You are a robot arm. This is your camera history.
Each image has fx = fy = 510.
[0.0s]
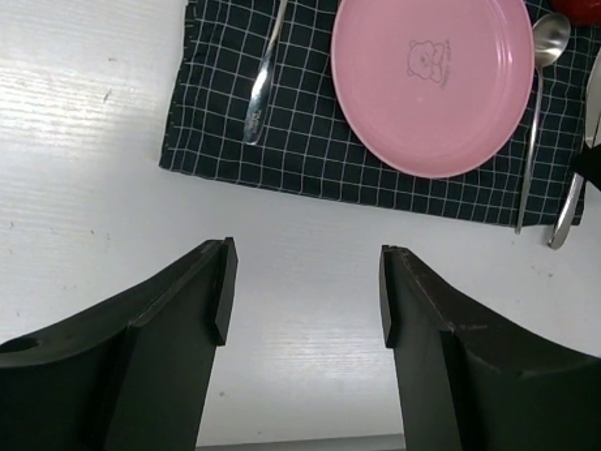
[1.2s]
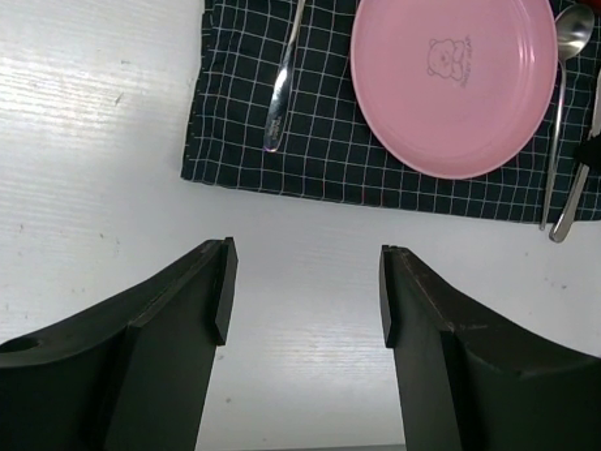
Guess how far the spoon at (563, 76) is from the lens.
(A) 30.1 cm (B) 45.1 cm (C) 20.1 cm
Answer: B
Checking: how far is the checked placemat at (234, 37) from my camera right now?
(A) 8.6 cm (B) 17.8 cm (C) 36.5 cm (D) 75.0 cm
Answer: C
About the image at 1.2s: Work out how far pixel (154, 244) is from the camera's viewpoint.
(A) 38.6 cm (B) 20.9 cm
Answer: A
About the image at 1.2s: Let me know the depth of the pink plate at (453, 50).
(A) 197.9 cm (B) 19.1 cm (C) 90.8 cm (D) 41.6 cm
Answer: D
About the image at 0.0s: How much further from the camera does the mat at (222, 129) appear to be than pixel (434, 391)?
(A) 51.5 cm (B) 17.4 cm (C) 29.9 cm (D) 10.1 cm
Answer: C
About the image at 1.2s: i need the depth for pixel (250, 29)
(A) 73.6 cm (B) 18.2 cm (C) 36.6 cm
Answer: C
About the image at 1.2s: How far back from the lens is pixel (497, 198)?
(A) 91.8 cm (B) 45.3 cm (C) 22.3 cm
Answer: B
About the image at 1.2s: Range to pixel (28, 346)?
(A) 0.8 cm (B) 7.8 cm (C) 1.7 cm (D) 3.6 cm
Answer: B
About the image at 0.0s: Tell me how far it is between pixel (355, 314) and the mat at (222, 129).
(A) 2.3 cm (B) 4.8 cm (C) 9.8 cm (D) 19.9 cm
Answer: D
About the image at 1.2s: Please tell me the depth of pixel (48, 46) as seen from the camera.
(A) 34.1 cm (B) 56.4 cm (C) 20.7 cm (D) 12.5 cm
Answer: A
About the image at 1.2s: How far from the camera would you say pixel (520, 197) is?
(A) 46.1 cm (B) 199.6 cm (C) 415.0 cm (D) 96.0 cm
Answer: A
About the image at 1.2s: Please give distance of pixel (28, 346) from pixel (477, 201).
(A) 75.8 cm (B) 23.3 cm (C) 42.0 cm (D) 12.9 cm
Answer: C
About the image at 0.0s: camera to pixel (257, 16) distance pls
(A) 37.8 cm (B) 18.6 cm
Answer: A
